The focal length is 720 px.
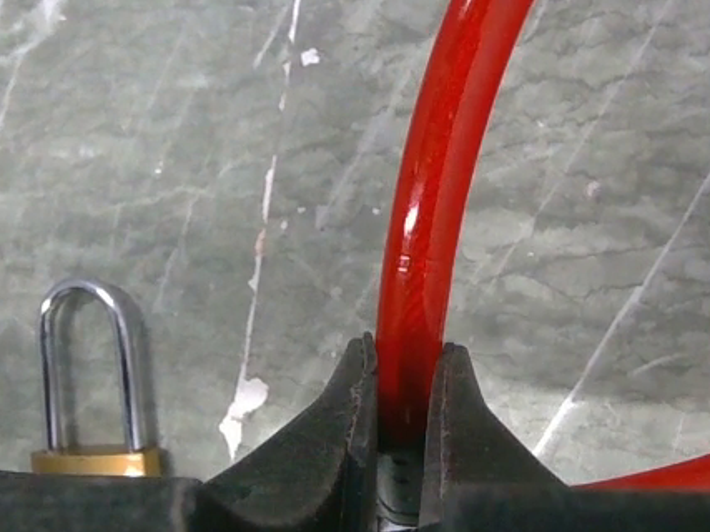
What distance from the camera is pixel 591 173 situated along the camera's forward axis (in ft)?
0.73

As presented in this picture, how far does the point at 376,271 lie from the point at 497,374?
0.06m

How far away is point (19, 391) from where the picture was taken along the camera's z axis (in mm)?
325

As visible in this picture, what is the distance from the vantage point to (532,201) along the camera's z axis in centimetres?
23.0

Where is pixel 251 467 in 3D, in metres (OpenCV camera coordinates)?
(-0.012, 0.023, 0.086)

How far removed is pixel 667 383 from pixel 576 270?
45 mm

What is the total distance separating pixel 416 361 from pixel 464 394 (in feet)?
0.07

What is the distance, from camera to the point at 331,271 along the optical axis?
0.858ft

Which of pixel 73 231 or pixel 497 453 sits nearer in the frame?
pixel 497 453

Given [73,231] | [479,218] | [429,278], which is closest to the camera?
[429,278]

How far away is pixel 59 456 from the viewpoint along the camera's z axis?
301 mm

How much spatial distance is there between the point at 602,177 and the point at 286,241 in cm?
11.5

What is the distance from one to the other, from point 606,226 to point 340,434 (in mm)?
154

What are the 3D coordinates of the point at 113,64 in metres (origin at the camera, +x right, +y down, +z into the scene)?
(-0.094, -0.080, 0.297)

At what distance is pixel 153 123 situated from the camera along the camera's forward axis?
29.0 cm

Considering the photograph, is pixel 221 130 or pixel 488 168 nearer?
pixel 488 168

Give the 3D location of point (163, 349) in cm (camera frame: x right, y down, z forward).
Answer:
(-7.4, 3.3, 29.3)

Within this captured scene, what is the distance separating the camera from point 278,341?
0.27 m

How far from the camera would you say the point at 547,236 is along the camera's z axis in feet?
0.75

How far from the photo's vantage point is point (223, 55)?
27.6 cm

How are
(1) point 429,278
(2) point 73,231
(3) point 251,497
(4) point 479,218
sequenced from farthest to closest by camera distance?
(2) point 73,231
(4) point 479,218
(1) point 429,278
(3) point 251,497

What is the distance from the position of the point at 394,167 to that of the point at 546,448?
108 mm
